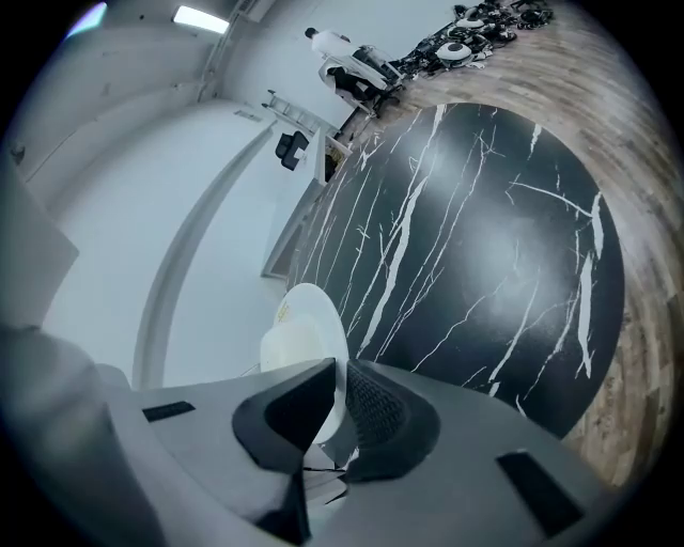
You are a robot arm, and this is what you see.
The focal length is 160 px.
Q: How far off is the point at (x=364, y=197) from whoever took this picture (mm)? Leave out the unit.
A: 330
Q: How far off is the point at (x=208, y=376) from whoever took this picture (mm)? Leave out the unit.
A: 760
Q: How far off is the point at (x=223, y=318) from whoever took this picture (mm)? Leave out the unit.
A: 984
Q: How far off is the point at (x=261, y=152) from whoever took this picture (mm)? Leave out the unit.
A: 1961
Q: How far off is the point at (x=299, y=133) from whoever took this picture (mm)? Leave out the unit.
A: 1499
Q: How far off is the point at (x=355, y=128) from whoever took this picture (mm)? Leave out the unit.
A: 2472
